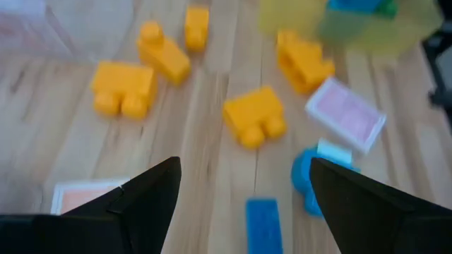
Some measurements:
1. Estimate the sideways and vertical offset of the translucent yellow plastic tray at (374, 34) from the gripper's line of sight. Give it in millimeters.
right 201 millimetres, up 73 millimetres
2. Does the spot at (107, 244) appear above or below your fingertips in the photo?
below
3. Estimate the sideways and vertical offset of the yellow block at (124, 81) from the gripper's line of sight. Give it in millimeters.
left 127 millimetres, up 18 millimetres
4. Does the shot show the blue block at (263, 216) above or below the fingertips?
below
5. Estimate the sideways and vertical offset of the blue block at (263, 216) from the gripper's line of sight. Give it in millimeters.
right 26 millimetres, down 107 millimetres
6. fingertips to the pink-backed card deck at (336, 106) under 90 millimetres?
no
